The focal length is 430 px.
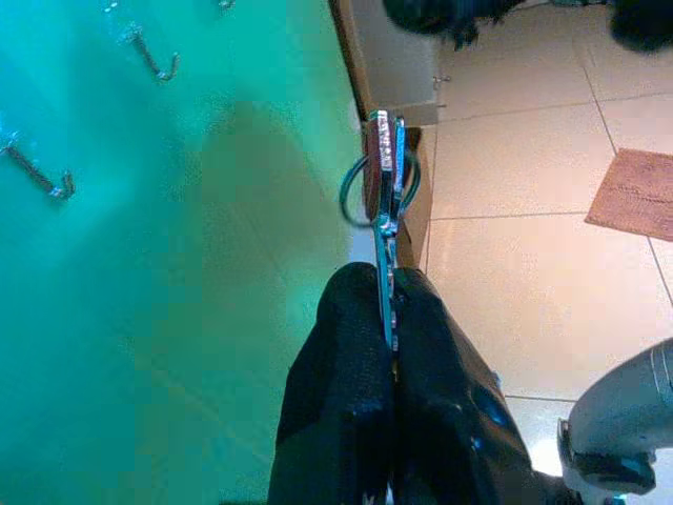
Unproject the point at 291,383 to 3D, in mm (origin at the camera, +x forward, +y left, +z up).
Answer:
(70, 8, -21)

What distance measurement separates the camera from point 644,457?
0.43m

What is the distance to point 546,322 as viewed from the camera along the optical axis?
0.86m

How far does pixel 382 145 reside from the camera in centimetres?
9.3

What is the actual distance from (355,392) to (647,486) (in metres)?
0.50

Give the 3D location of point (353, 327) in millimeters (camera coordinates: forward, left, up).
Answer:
(72, -3, -12)

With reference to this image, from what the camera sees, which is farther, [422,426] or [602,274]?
[602,274]

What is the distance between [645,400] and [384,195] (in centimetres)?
41.7

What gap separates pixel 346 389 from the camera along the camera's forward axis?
0.06m

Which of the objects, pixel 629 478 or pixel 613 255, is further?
pixel 613 255

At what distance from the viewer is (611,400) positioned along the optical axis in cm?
40.9

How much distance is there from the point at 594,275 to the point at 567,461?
525mm

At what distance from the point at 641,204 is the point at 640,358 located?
0.73 meters

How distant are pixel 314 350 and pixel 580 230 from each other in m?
1.05

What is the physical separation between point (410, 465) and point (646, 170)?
121.2 cm

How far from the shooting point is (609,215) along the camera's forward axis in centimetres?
96.7

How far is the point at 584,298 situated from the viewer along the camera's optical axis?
869 mm

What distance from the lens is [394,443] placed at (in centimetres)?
6.6

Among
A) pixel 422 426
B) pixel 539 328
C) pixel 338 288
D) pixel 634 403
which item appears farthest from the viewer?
pixel 539 328

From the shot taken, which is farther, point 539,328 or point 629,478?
point 539,328

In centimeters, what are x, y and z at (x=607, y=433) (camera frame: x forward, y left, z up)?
(42.1, -26.7, -17.7)

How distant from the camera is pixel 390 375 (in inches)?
2.62

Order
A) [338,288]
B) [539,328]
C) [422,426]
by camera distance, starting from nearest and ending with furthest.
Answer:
[422,426] < [338,288] < [539,328]
